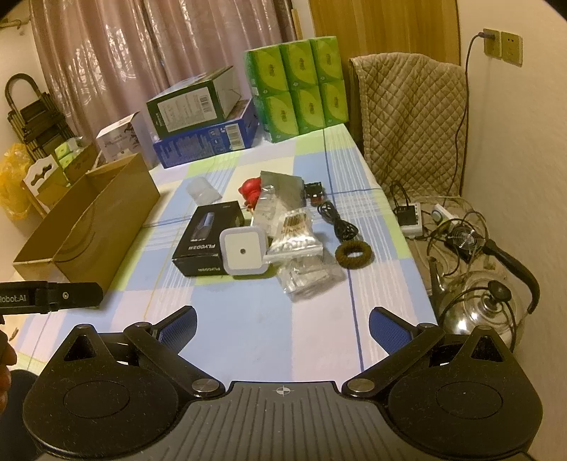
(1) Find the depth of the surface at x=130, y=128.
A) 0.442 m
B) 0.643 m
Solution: B
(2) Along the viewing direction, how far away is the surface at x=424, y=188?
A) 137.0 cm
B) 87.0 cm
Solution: B
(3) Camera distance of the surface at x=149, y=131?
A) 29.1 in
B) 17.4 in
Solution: A
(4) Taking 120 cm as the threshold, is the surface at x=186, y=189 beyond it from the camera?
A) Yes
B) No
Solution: B
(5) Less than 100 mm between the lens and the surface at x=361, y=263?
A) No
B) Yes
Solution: A
